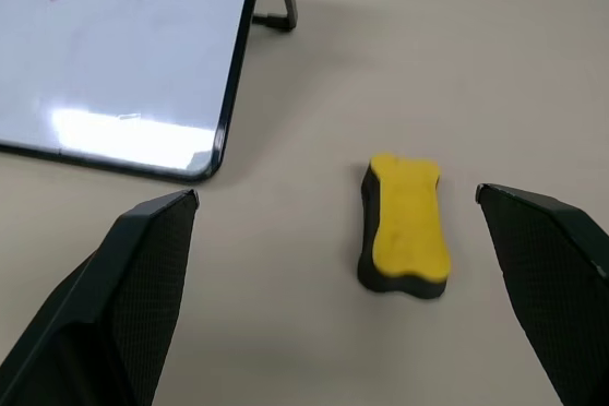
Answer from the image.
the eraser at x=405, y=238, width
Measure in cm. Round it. 3 cm
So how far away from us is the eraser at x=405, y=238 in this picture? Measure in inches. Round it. 7 in
